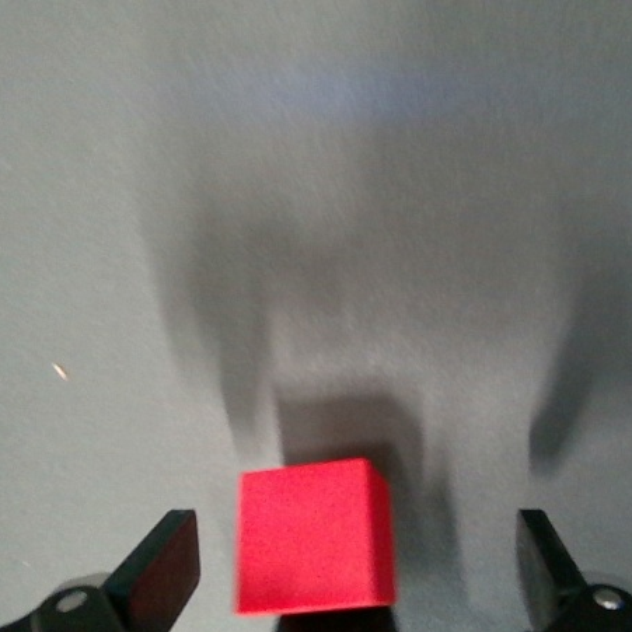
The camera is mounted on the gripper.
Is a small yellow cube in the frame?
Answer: No.
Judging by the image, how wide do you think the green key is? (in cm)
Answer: There isn't a green key in this view.
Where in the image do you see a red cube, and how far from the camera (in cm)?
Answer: <314, 536>, 13.8 centimetres
